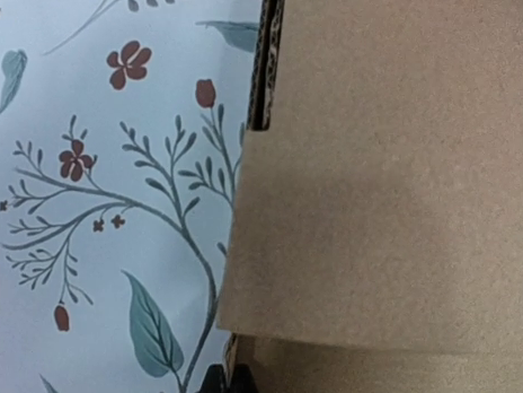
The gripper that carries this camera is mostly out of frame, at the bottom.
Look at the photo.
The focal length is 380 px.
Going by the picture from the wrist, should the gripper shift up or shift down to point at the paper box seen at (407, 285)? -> up
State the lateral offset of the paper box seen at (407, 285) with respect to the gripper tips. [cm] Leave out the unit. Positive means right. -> 3.5
